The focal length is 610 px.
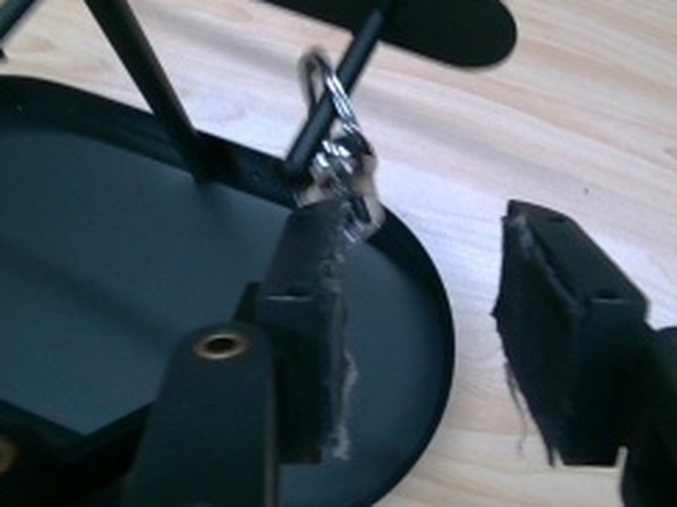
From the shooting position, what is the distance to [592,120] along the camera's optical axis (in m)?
0.315

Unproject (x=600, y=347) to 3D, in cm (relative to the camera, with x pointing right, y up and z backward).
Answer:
(3.3, -1.2, -7.4)

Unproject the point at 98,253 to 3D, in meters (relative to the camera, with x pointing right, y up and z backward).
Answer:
(-0.116, 0.000, -0.300)

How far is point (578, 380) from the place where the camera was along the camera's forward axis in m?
0.075

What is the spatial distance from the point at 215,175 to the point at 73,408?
0.412 ft

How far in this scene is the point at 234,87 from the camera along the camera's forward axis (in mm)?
328

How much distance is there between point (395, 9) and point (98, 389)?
0.763ft

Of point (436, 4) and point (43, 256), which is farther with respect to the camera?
point (43, 256)

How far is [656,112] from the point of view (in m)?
0.315

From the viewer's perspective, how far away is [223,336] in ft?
0.243

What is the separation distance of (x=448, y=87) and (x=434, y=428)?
180 mm

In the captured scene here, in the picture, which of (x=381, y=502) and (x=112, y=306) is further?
(x=112, y=306)

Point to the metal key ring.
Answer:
[337, 148]

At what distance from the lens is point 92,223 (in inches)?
12.02

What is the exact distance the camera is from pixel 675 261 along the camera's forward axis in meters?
0.292

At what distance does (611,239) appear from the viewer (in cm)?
29.6

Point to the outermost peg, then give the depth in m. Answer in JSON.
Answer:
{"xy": [356, 54], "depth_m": 0.108}

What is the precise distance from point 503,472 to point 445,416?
34 mm
